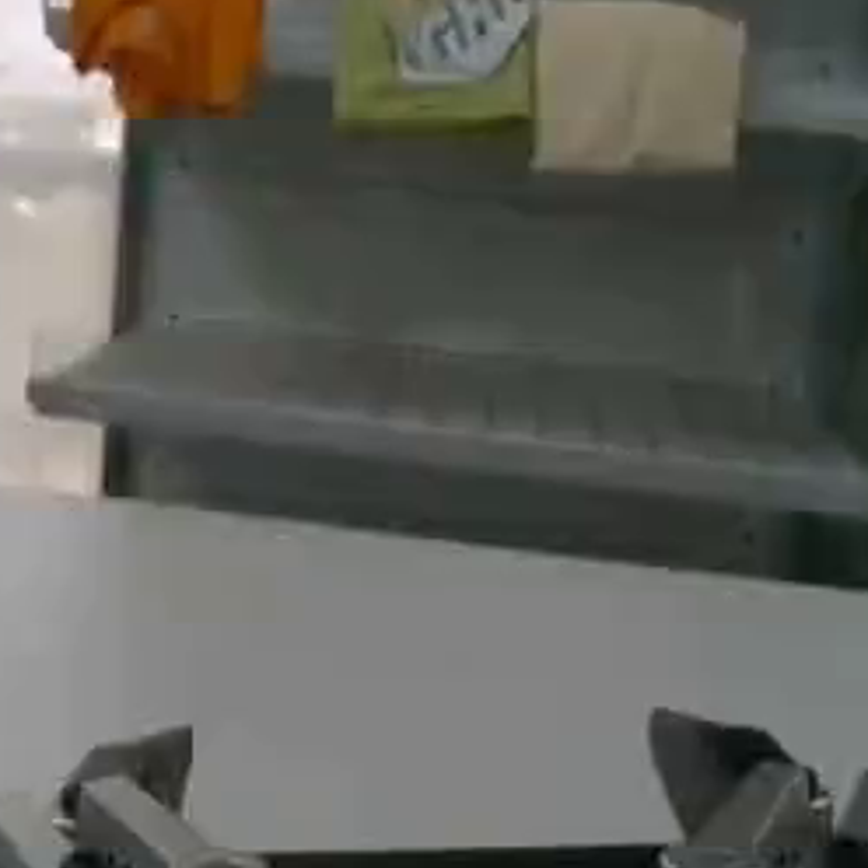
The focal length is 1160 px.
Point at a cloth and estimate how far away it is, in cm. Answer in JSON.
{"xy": [642, 61], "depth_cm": 107.5}
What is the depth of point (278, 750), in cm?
41.2
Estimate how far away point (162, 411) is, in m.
1.19
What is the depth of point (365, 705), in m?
0.45
